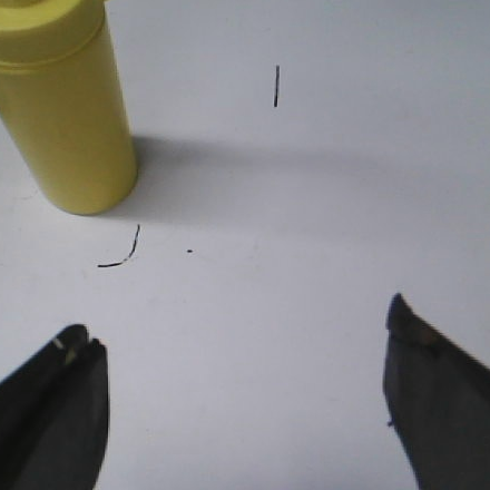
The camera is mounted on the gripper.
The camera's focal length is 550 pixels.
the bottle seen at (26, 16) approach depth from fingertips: 12.1 centimeters
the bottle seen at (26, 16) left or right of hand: left
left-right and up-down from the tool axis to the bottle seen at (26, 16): 8.1 centimeters left; 6.6 centimeters up
